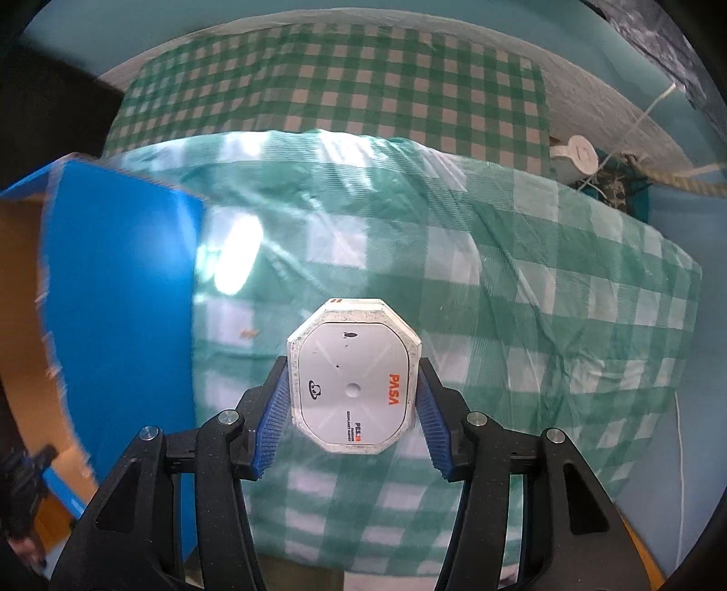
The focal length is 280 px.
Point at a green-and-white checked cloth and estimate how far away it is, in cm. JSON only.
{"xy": [544, 302], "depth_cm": 14.7}
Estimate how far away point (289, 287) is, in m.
0.162
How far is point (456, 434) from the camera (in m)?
0.070
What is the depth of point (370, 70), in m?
0.444
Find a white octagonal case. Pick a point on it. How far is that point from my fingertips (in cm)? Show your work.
Where the fingertips would meet: pixel (354, 371), depth ~ 12.9 cm
White octagonal case: pixel (354, 356), depth ~ 10.7 cm
Forward = object depth - fingertip depth = 10.7 - 12.9 = -2.2 cm
Right of the fingertips ~ 0.0 cm
Down from the fingertips ~ -1.3 cm
Straight-line distance = sqrt(forward**2 + right**2 + down**2) = sqrt((-2.2)**2 + 0.0**2 + (-1.3)**2) = 2.6 cm
